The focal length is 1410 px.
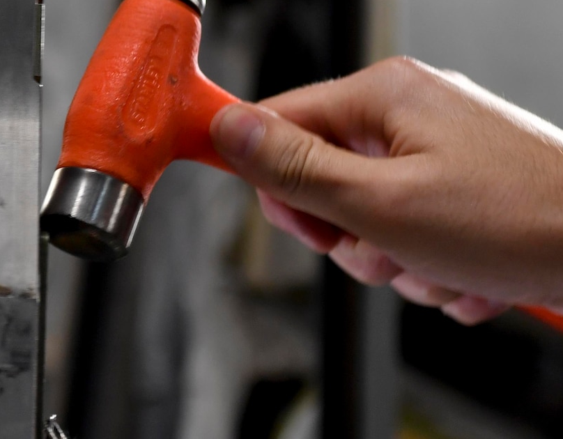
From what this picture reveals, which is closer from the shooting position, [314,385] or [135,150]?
[135,150]

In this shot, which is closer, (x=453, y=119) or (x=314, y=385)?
(x=453, y=119)

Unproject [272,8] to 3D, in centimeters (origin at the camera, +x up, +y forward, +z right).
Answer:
(25, 172, -1)

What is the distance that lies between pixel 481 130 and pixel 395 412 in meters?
0.72

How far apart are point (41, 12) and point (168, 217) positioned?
1009 millimetres

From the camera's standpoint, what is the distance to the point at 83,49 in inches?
63.5

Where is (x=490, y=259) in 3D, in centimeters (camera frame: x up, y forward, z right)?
(-2, 82, 12)

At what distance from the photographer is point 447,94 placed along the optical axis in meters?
0.83

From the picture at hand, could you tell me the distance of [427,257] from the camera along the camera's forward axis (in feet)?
2.68

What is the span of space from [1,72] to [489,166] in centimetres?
31

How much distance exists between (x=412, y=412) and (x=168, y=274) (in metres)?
0.48

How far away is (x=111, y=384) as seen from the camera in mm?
1520

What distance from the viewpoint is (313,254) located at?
1.55 meters

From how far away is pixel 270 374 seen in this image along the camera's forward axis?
162 centimetres

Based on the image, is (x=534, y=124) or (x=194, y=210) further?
(x=194, y=210)

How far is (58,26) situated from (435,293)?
830 millimetres

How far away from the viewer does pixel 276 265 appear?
160 centimetres

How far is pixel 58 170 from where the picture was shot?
27.0 inches

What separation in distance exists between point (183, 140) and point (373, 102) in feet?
0.42

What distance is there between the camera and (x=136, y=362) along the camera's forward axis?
155 centimetres

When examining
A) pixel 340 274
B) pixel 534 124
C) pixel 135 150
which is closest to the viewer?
pixel 135 150

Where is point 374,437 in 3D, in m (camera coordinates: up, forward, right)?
(-0.22, 1.45, 0.10)

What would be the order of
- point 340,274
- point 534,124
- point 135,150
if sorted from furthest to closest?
point 340,274
point 534,124
point 135,150
